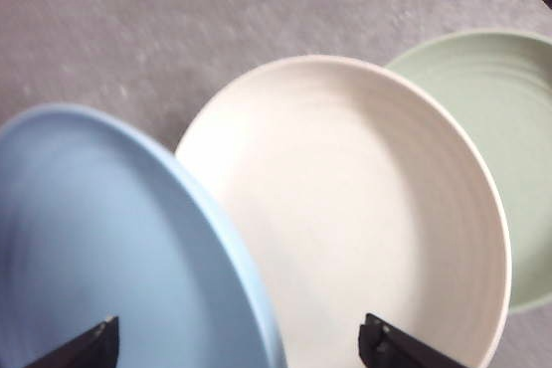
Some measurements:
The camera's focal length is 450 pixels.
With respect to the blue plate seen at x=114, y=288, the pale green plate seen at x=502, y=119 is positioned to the right in the frame.
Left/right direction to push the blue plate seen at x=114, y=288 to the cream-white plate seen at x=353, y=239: right.
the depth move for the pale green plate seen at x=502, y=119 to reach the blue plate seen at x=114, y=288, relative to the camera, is closer
